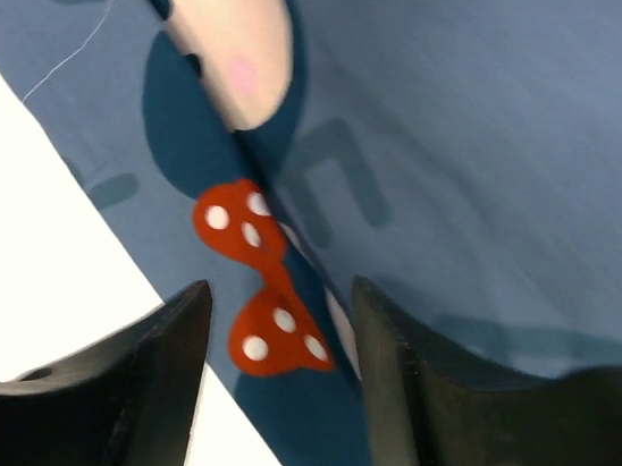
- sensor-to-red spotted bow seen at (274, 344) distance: 7 in
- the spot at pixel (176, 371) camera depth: 4 in
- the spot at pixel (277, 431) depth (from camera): 7 in
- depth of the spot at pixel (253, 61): 7 in
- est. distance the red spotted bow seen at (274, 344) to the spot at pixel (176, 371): 3 in
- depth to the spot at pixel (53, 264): 9 in
